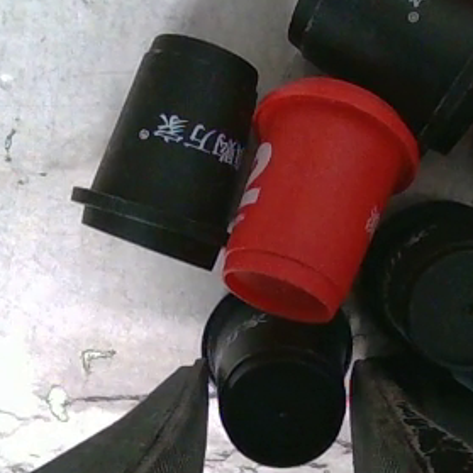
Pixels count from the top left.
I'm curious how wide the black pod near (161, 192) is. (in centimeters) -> 2.6 centimeters
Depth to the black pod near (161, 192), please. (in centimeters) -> 13.0 centimeters
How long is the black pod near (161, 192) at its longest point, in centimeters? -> 4.2 centimeters
